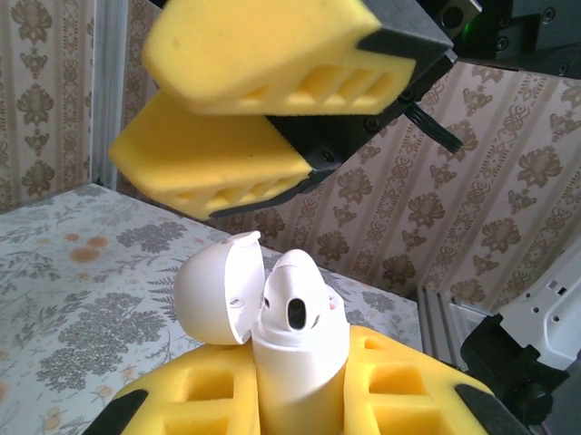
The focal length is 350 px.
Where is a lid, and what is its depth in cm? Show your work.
Location: (219, 285)
Endpoints: (214, 244), (226, 344)
Size in the image = sqrt((226 - 214)^2 + (344 - 244)^2) = 101 px
Physical size: about 2.0 cm
Depth = focal length * physical size / size in the image = 350 * 2.0 / 101 = 6.9 cm
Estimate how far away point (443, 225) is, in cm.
66.3
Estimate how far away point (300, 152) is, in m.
0.122
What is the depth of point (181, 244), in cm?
63.0
